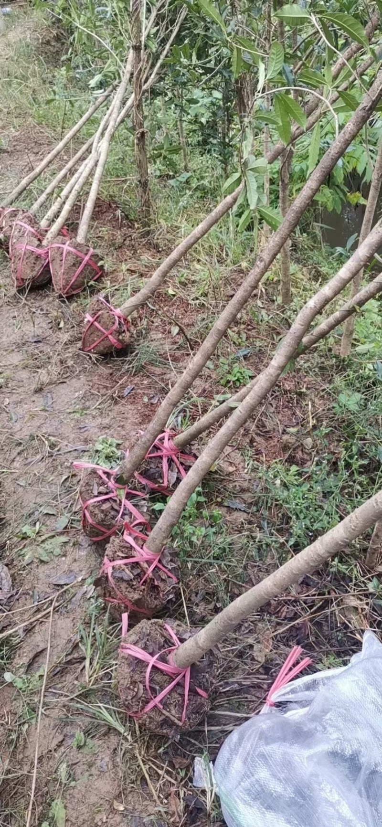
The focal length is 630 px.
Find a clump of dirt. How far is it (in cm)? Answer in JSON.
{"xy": [160, 680], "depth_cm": 175.4}
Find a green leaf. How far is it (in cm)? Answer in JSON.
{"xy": [314, 148], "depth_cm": 166.9}
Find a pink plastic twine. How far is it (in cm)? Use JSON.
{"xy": [162, 668], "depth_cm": 175.2}
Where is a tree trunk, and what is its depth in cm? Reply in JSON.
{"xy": [213, 214], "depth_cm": 237.6}
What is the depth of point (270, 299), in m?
3.458
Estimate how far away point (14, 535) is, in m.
2.344
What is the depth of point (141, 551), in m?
1.966
